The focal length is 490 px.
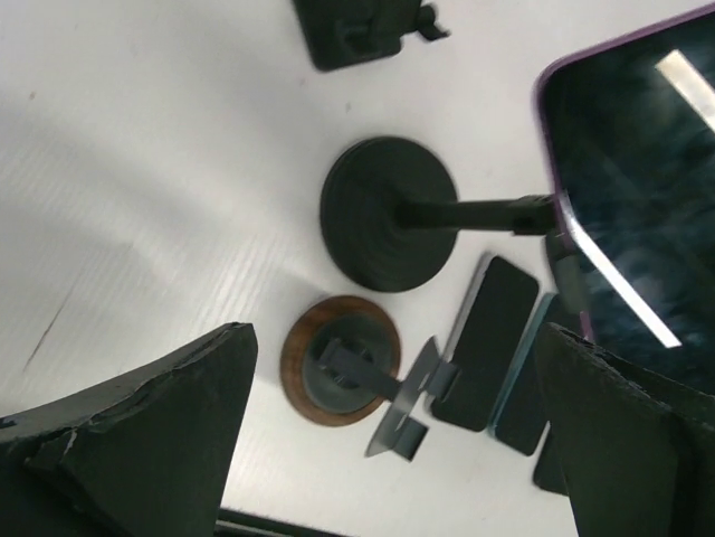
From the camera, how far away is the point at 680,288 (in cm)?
19.4

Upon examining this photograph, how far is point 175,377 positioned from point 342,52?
0.272 meters

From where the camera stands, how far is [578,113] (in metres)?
0.185

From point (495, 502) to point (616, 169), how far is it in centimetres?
35.9

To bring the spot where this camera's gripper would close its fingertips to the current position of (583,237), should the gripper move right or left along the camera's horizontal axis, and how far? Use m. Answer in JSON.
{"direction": "right", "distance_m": 0.083}

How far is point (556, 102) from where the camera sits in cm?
18.5

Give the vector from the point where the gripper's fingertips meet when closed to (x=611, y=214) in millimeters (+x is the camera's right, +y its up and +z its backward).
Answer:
(93, 43, -43)

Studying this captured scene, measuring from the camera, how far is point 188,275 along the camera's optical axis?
0.297m

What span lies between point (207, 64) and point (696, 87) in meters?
0.251

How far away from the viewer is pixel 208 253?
302mm

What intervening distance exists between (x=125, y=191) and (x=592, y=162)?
24.0 centimetres

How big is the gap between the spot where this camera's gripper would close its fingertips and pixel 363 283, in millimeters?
198

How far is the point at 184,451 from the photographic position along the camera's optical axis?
104 millimetres

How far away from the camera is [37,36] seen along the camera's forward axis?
255mm

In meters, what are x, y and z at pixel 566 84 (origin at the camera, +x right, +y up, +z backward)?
(0.082, 0.072, -0.183)

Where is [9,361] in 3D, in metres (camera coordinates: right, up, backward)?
(-0.178, -0.048, -0.261)

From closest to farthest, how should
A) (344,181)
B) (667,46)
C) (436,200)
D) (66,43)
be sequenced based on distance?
(667,46)
(66,43)
(344,181)
(436,200)

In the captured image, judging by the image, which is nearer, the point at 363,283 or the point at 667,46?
the point at 667,46

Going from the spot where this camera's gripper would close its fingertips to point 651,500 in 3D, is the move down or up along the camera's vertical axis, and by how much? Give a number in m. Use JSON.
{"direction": "down", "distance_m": 0.018}

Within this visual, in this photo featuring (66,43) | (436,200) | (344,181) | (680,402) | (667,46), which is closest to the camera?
(680,402)

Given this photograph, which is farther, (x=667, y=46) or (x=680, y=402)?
(x=667, y=46)

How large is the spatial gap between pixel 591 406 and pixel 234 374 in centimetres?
9.0

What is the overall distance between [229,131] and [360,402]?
0.200 metres

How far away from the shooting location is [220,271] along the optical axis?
1.003ft

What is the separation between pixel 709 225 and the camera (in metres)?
0.186

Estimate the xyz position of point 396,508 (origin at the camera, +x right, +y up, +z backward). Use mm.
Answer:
(31, -192, -383)

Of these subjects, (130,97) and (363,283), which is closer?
(130,97)
